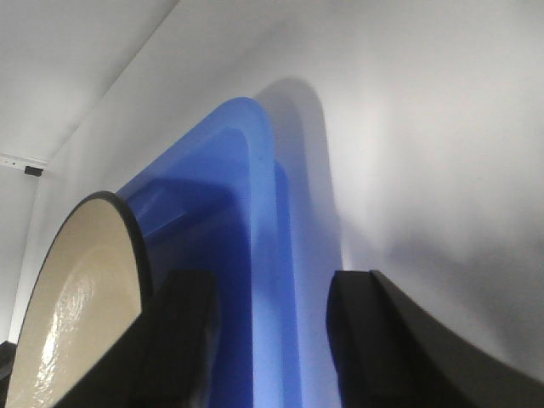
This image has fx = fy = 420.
the spot at pixel (142,363)-to-spot at pixel (274,196) depth gap (centimetres) ... 9.0
depth at the spot at pixel (328,368) (centimetres) ... 16.7
depth to the spot at pixel (342,257) (centimetres) ... 17.7
the spot at pixel (391,140) camera depth (centimetres) ... 17.4
the spot at pixel (405,385) z distance from camera (centimetres) ... 7.3
the spot at pixel (114,372) distance to camera (centimetres) ... 7.3
